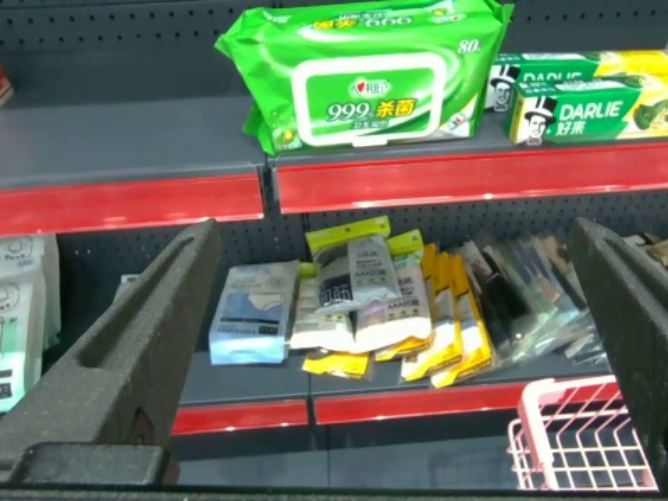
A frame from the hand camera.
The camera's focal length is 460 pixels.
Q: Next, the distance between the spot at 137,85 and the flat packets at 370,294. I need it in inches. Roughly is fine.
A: I get 16 in.
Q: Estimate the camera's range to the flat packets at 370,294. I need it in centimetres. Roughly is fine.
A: About 68 cm from the camera.
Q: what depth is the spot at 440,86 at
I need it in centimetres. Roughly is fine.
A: The camera is 34 cm from the spot at 440,86.
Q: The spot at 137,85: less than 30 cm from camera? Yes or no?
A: No
